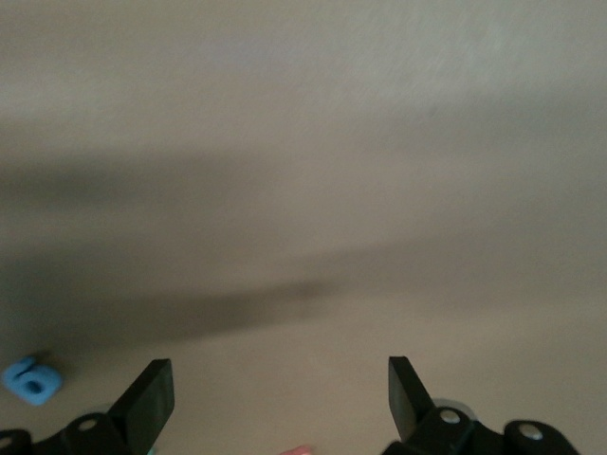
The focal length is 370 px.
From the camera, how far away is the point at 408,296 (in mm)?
261

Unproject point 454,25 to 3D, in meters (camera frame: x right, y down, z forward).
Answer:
(0.087, -0.119, 0.211)

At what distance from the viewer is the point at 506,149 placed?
235 millimetres

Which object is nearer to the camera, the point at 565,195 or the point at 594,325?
the point at 565,195

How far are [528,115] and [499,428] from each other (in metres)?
0.252

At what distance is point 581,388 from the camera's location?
0.299 m

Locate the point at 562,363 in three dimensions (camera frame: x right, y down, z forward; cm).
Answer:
(20.5, 10.7, 29.0)

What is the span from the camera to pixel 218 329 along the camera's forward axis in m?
0.257

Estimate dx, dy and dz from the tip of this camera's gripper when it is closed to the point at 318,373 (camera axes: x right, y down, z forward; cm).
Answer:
(2.0, 4.9, 11.1)

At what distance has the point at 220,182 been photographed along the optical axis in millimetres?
228

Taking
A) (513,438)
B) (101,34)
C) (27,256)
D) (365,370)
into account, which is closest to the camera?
(513,438)

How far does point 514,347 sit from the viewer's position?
0.281m

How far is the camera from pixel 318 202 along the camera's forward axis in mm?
236

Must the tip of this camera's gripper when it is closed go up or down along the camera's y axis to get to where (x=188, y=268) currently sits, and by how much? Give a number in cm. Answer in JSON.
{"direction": "up", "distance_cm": 3.3}

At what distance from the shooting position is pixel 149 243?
23.5 cm

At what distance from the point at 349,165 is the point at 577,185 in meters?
0.157

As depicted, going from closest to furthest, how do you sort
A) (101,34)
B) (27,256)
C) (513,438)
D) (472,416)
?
(513,438) → (101,34) → (27,256) → (472,416)

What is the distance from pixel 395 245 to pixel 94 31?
0.219 m

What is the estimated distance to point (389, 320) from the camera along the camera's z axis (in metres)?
0.266

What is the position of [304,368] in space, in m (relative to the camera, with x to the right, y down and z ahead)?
(-0.001, 0.104, 0.272)

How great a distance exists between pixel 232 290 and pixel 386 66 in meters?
0.172

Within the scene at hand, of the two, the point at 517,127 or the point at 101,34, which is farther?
the point at 517,127

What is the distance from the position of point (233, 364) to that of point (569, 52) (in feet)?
0.982

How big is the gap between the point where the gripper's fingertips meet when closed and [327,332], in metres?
0.105

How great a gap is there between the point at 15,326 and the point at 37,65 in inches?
6.62

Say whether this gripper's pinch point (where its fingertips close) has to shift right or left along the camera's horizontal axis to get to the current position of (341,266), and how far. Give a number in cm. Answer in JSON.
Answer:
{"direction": "right", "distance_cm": 3.5}

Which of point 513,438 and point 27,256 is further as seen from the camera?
point 27,256
